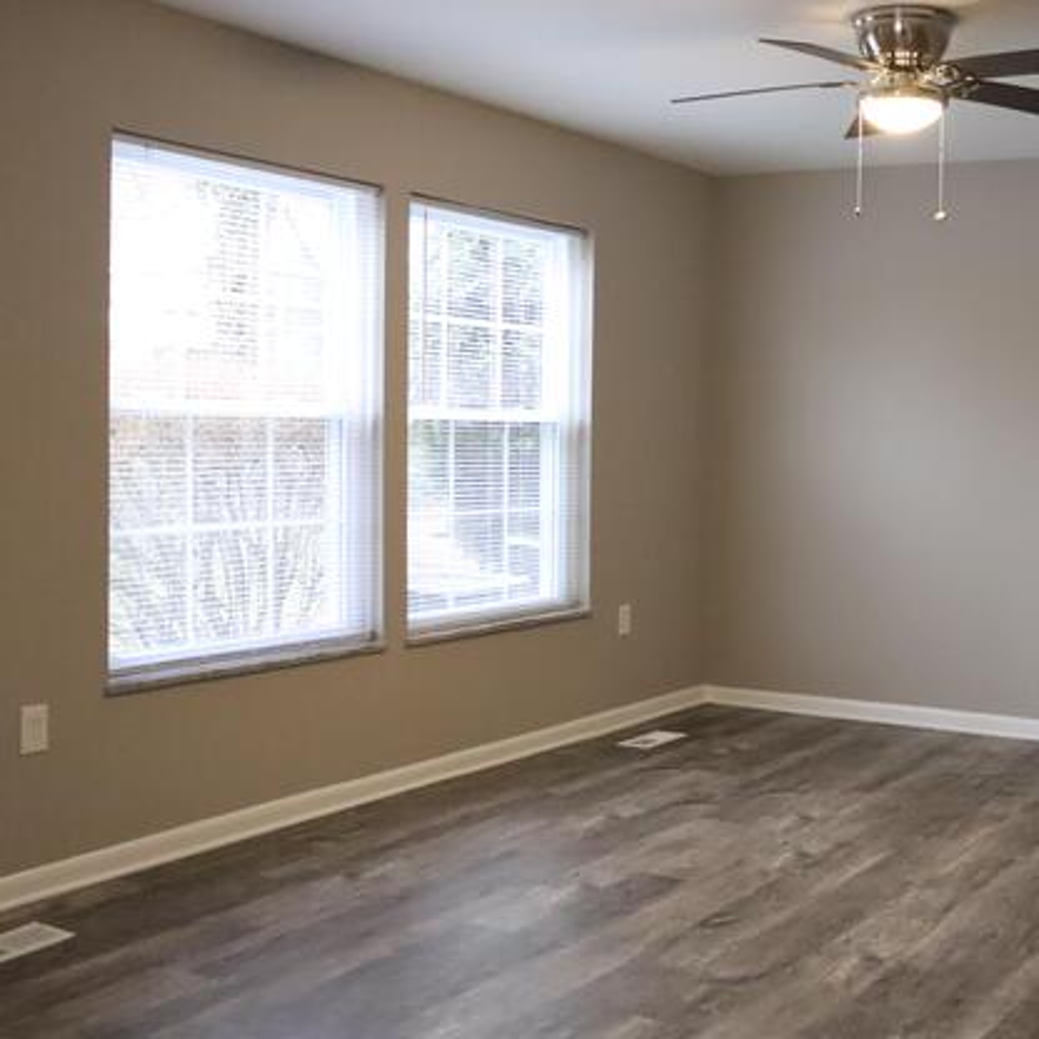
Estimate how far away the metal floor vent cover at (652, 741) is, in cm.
591.8
